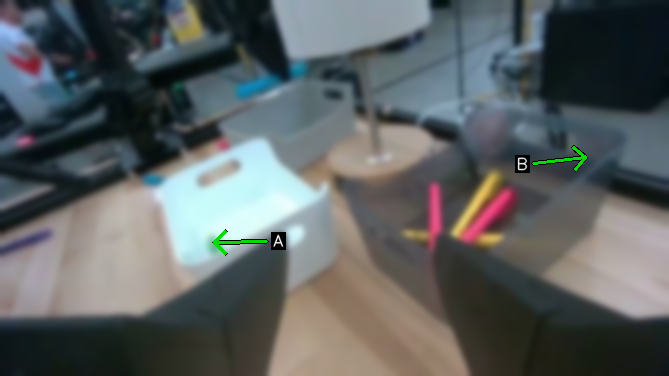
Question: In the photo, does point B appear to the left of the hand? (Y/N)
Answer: N.

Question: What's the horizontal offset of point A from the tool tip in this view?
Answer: Left by 14.9 cm.

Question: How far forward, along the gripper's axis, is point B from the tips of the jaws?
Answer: 18.3 cm.

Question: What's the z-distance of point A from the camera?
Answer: 39.9 cm.

